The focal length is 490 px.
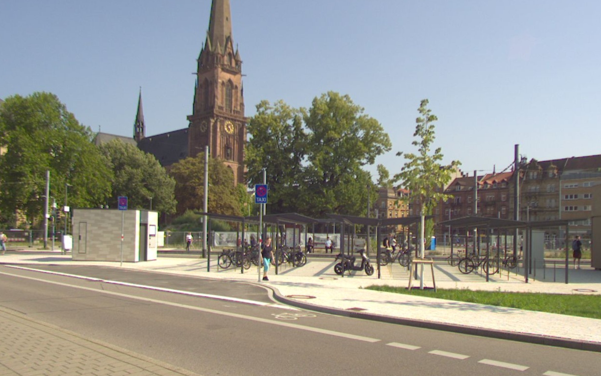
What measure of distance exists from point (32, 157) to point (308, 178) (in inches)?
1438

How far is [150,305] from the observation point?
10.7 meters

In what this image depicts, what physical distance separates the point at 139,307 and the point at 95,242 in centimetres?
1834

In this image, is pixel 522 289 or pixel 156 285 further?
pixel 522 289

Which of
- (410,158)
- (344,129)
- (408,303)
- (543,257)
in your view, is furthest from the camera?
(344,129)

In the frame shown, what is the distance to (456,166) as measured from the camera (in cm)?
1571

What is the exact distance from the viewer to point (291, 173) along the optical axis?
69.0 meters

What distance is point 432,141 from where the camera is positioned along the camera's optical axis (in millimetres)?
15500

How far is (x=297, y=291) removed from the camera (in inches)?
543

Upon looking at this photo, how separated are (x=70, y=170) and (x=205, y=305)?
69.8m

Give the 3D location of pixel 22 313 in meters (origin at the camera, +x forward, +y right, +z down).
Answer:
(9.06, -5.18, 2.27)

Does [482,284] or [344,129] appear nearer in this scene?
[482,284]

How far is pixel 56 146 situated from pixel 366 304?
67.2m

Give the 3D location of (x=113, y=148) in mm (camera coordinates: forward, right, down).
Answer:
(78304, -29559, -5963)

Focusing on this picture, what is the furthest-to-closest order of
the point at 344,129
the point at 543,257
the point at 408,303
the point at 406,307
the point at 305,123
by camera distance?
the point at 305,123 > the point at 344,129 > the point at 543,257 > the point at 408,303 > the point at 406,307

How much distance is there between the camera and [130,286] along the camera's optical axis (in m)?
15.5

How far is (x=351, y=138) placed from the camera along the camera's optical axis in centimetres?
6501

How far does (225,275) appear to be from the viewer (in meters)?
20.7

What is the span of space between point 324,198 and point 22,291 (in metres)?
52.4

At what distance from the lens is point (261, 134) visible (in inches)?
2729

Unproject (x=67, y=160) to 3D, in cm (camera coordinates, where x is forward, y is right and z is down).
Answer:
(6816, -3200, -363)

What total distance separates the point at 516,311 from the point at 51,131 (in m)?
72.0

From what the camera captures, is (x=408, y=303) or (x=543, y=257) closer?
(x=408, y=303)
